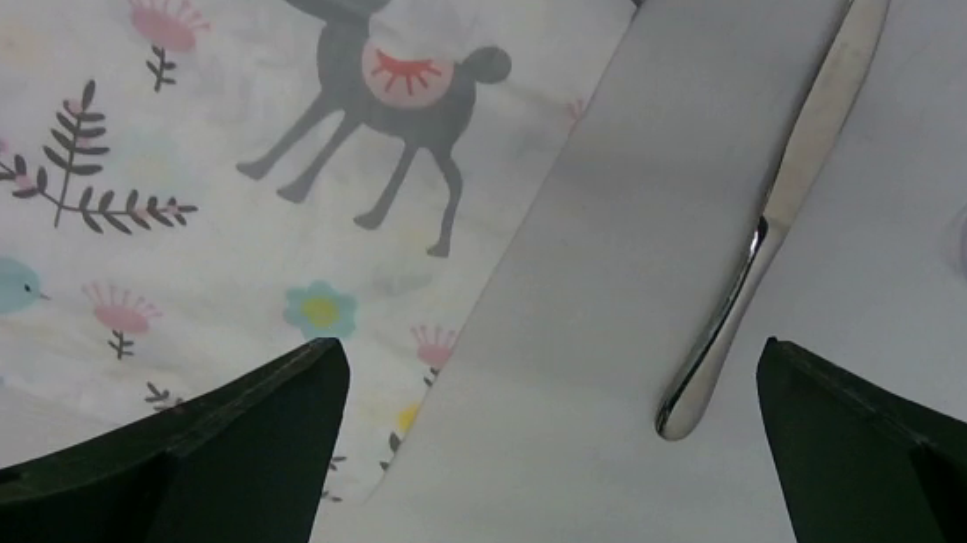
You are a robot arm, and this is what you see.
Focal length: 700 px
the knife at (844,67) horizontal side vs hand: right
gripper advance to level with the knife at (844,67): 0.106 m
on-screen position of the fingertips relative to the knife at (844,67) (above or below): below
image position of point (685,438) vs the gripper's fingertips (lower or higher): lower
